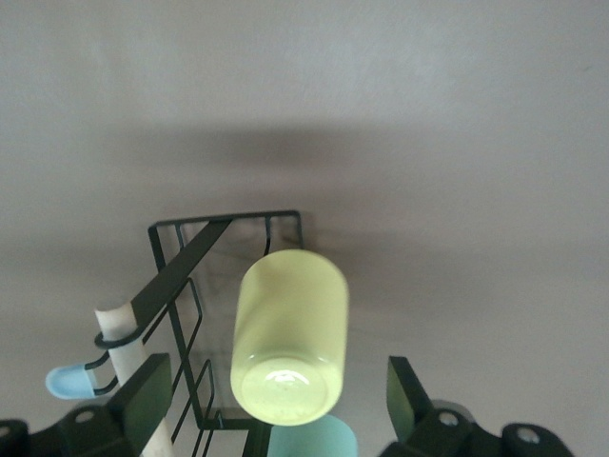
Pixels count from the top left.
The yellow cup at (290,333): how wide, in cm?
About 6.4 cm
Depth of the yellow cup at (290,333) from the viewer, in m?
About 0.192 m
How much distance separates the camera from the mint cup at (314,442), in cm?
About 27.5 cm
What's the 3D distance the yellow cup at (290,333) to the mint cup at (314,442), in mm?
About 134 mm
